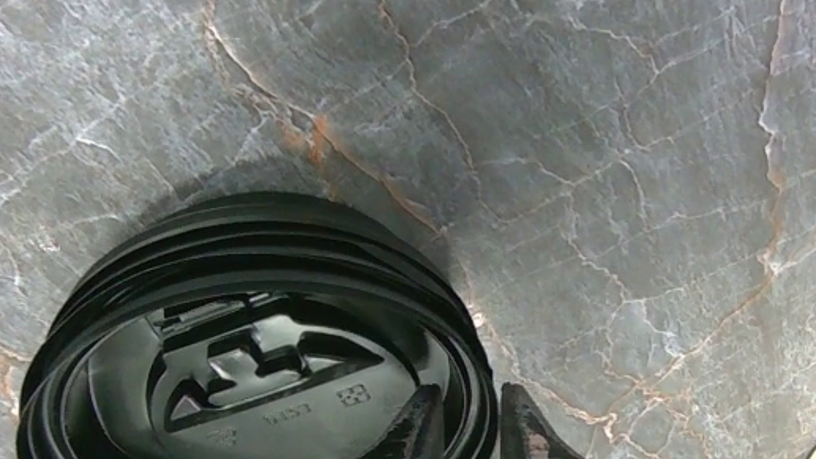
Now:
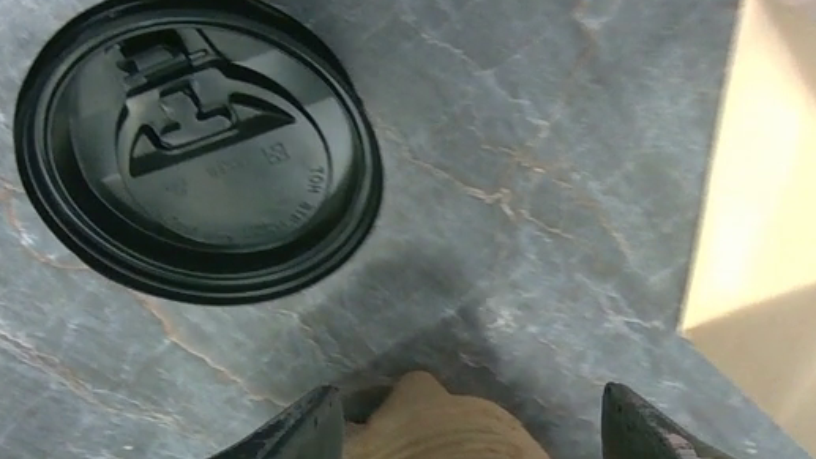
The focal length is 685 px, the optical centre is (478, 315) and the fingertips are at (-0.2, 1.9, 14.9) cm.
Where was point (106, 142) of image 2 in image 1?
[136, 393]
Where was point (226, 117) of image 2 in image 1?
[295, 370]
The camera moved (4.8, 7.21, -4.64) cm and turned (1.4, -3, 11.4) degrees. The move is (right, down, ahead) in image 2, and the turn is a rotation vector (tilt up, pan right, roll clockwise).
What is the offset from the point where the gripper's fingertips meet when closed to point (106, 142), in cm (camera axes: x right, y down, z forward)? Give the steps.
Match in image 1: (136, 393)
Lens distortion: small
With the camera's turn undone = (136, 393) rotated by (-1.4, 3, -11.4) degrees = (201, 469)
Parallax in y = 469 - 142 = 327 px
Pixels from centre = 469 - 315 = 154 px
Depth = (focal length × move down - pixels from centre × move ahead) / parallax = (685 × 7.21 - 154 × (-4.64)) / 327 = (4938.85 - (-714.56)) / 327 = 5653.41 / 327 = 17.3 cm
Right of the camera = (x - centre x) × depth / focal length = (106 - 478) × 17.3 / 685 = -9.4 cm
Down from the camera = (y - centre y) × depth / focal length = (142 - 315) × 17.3 / 685 = -4.4 cm
From the fingertips = (right, down, depth) - fingertips = (-9.4, -4.4, 17.3) - (-0.2, 1.9, 14.9) = (-9.2, -6.3, 2.4) cm
If I closed now, would that point be between the fingertips? no
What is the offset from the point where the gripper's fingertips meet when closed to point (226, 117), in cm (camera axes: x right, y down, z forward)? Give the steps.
Match in image 1: (295, 370)
Lens distortion: small
With the camera's turn undone = (295, 370) rotated by (-1.4, 3, -11.4) degrees = (348, 417)
Parallax in y = 417 - 117 = 300 px
Pixels from centre = 417 - 315 = 102 px
Depth = (focal length × move down - pixels from centre × move ahead) / parallax = (685 × 7.21 - 102 × (-4.64)) / 300 = (4938.85 - (-473.28)) / 300 = 5412.13 / 300 = 18.0 cm
Right of the camera = (x - centre x) × depth / focal length = (226 - 478) × 18.0 / 685 = -6.6 cm
Down from the camera = (y - centre y) × depth / focal length = (117 - 315) × 18.0 / 685 = -5.2 cm
From the fingertips = (right, down, depth) - fingertips = (-6.6, -5.2, 18.0) - (-0.2, 1.9, 14.9) = (-6.4, -7.1, 3.1) cm
If I closed now, would that point be between the fingertips? no
